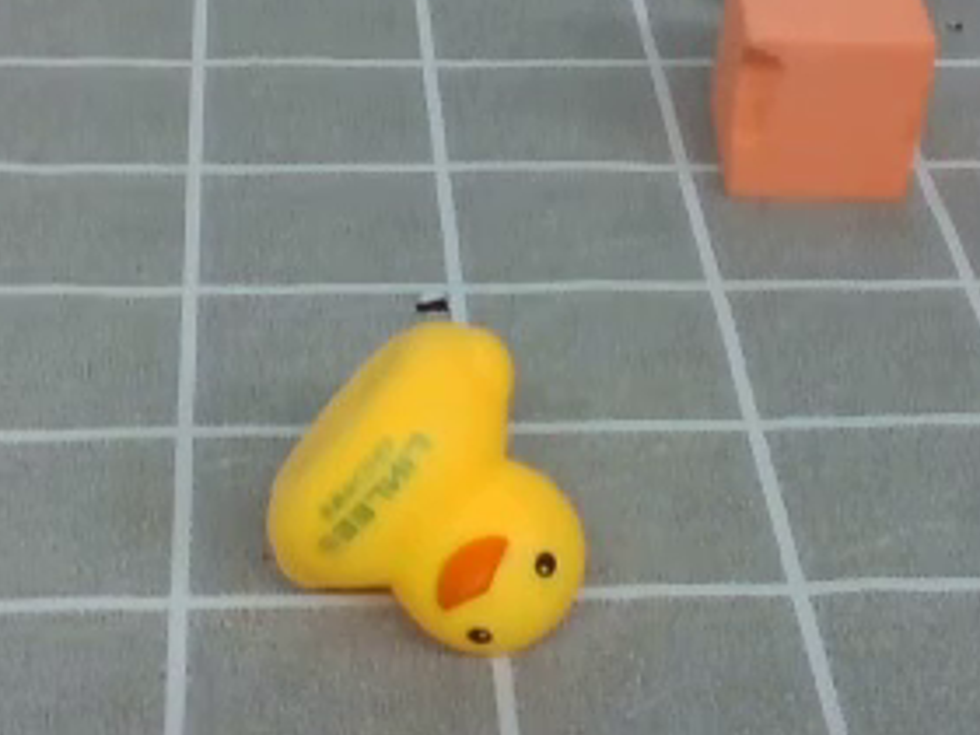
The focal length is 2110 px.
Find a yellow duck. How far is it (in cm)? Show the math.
Position in the image: (404, 498)
Edges: (312, 425), (581, 535)
Span in pixels = sqrt((581 - 312)**2 + (535 - 425)**2) = 291 px
Actual span ~ 4.3 cm
Depth = focal length * actual span / span in pixels = 2110 * 4.3 / 291 = 31.2 cm
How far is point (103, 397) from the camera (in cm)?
36.5
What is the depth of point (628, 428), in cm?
36.6
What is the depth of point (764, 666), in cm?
32.5
